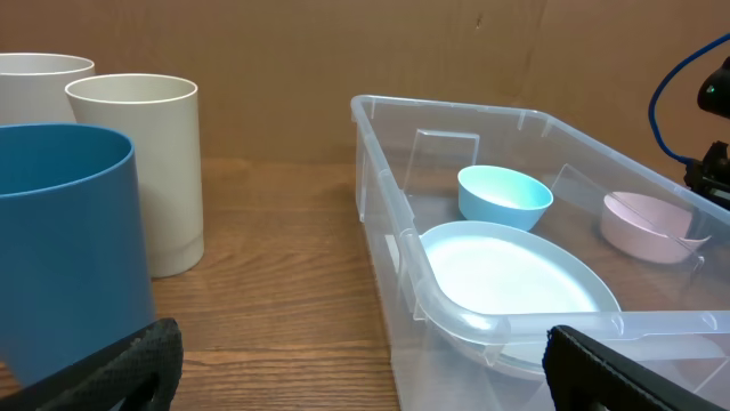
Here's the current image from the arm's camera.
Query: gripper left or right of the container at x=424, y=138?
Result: Left.
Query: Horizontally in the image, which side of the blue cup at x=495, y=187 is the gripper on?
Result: Left.
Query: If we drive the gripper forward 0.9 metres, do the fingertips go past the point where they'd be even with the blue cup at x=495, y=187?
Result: Yes.
